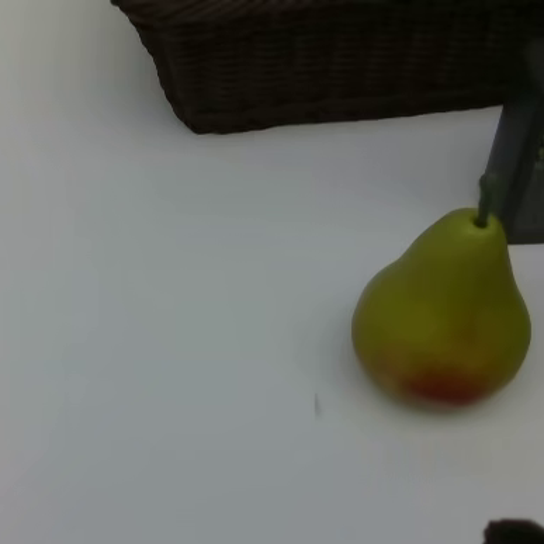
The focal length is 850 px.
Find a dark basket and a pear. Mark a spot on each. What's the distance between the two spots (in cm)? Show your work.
Dark basket: pixel (242, 63), depth ≈ 45.3 cm
Pear: pixel (443, 326), depth ≈ 32.9 cm
Difference in the image plane ≈ 15.5 cm
Depth difference = 45.3 − 32.9 = 12.4 cm
Straight-line distance = √(difference in the image plane² + depth difference²) = √(15.5² + 12.4²) = 19.8 cm
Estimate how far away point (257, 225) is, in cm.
44.0
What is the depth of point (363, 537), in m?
0.33
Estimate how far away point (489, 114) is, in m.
0.49
